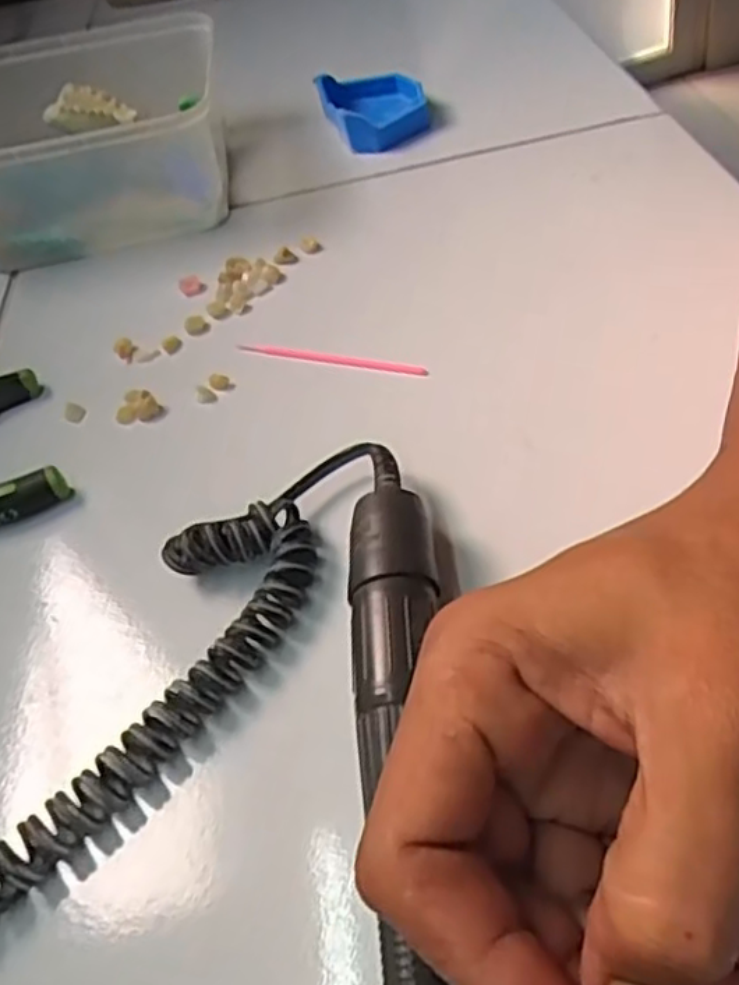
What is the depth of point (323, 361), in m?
0.37
